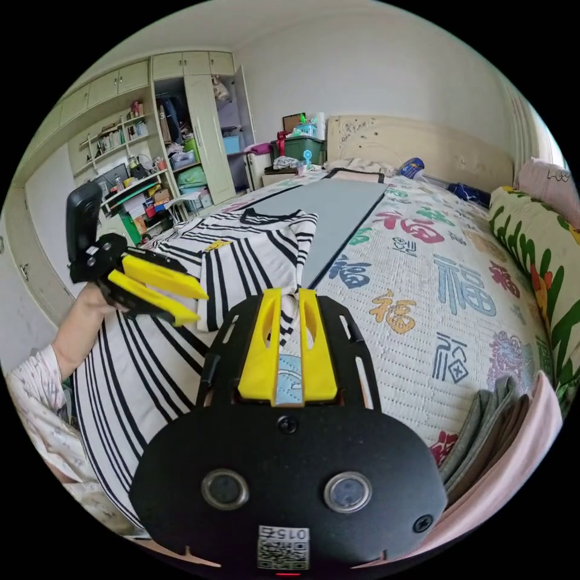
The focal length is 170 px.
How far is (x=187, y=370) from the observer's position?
322 mm

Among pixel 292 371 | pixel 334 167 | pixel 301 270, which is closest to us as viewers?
pixel 292 371

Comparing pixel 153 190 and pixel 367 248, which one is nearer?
pixel 367 248

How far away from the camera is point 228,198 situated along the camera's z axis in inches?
153.26

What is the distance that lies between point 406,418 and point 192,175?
4.792 metres

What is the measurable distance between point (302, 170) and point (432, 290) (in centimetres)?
294.6

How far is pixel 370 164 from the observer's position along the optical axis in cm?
219.4

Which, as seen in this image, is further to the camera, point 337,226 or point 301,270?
point 337,226

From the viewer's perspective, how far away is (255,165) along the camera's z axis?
3038mm

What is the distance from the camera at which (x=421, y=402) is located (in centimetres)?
22.5

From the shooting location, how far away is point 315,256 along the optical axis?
559 mm

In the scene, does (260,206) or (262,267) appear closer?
(262,267)

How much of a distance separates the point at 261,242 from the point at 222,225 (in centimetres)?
44.0

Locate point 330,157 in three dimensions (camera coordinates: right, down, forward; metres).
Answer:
(0.906, -2.781, 2.688)

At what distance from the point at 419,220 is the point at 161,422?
1.320 meters

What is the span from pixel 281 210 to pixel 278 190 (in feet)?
2.418

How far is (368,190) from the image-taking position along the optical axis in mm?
1250

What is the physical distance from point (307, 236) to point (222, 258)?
33.5cm

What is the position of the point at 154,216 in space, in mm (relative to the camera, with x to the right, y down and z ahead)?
(-3085, -1857, 3027)

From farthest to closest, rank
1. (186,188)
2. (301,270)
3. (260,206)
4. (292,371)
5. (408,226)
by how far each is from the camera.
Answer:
(186,188) → (260,206) → (408,226) → (301,270) → (292,371)

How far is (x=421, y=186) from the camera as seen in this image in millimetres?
1476

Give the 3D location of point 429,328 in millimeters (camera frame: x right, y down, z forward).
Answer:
(353, 81, 321)

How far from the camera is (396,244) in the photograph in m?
0.575
